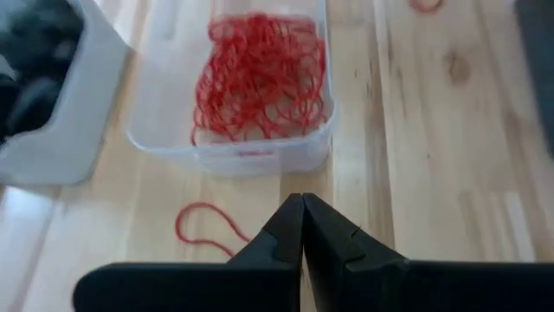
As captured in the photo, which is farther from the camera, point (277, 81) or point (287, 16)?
point (287, 16)

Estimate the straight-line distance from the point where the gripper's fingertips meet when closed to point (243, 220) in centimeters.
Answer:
13.1

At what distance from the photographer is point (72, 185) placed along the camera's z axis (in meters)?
0.275

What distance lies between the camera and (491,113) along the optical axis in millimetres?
222

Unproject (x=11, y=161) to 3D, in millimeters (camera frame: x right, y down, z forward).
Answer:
(-202, 2, 209)

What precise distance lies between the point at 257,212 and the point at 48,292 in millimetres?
198

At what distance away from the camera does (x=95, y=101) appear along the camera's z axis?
275 millimetres

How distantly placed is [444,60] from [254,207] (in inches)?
8.25

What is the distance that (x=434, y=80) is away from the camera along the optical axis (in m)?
0.240

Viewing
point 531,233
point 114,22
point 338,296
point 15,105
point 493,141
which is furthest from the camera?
point 114,22

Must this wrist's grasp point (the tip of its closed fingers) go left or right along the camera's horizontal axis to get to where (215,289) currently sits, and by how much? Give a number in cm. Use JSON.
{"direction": "left", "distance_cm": 1.8}

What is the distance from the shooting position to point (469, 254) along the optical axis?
7.56 inches

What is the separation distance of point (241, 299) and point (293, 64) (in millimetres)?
241

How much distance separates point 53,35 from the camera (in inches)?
10.81

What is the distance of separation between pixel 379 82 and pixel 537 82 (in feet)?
0.381

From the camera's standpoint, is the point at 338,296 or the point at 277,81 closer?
the point at 338,296

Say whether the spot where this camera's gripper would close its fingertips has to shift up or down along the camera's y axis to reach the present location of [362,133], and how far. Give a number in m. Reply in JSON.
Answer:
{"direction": "up", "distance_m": 0.040}

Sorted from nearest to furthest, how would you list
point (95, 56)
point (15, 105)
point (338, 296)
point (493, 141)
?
1. point (338, 296)
2. point (493, 141)
3. point (15, 105)
4. point (95, 56)

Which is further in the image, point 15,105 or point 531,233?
point 15,105

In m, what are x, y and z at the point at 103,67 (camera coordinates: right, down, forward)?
(-0.180, -0.094, 0.285)

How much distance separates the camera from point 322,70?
0.255 meters

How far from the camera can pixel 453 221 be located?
201mm

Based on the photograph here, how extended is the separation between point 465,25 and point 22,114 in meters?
0.401

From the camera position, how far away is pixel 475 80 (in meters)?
0.233

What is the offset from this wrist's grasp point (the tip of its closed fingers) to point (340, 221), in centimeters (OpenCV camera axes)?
(0.7, -0.1, -3.0)

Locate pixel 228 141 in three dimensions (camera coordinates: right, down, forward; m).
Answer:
(-0.045, -0.015, 0.250)

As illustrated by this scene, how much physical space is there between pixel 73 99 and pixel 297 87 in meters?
0.201
